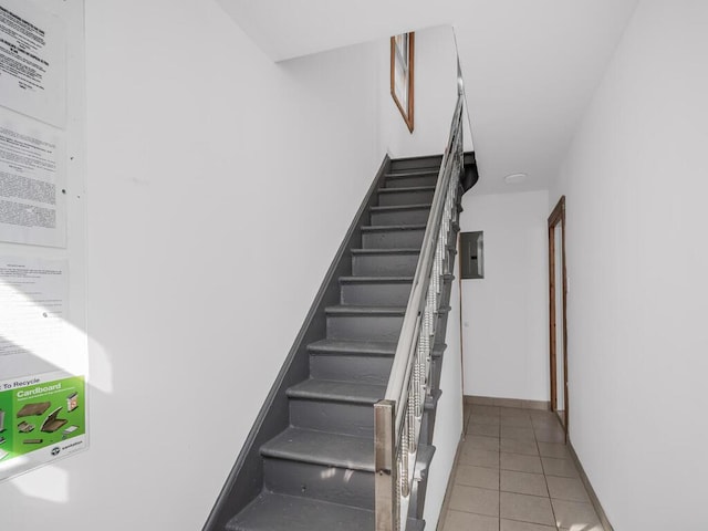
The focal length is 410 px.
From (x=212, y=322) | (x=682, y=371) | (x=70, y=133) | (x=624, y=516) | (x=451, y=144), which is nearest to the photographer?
(x=70, y=133)

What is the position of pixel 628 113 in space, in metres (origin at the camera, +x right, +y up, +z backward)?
(1.34, 0.74, -2.00)

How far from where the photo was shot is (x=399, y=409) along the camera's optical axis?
137 centimetres

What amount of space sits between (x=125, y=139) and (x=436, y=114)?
4.86 metres

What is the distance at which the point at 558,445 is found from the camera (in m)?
4.02

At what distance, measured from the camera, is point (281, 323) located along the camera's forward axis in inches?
94.0

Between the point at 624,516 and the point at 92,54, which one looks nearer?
the point at 92,54

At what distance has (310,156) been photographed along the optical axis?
2807 mm

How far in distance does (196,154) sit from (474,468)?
3386 millimetres

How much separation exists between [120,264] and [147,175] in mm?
344

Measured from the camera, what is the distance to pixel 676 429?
148 cm

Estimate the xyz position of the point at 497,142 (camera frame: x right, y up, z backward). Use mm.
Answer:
(1211, 1042, -3449)

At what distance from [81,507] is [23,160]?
0.99 metres

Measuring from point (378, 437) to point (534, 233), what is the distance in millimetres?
4675

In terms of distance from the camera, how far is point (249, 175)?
2.09 m

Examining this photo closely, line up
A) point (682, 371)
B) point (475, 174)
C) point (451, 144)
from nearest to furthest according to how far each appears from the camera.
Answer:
point (682, 371), point (451, 144), point (475, 174)

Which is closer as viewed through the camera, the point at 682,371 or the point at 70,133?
the point at 70,133

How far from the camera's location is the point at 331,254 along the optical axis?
3.11m

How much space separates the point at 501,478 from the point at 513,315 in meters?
2.40

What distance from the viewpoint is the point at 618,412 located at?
2.23 m

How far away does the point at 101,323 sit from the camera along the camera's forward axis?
127cm

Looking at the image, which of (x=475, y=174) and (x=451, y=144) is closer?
(x=451, y=144)

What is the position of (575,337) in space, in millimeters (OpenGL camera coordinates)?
(1888, -617, -3475)
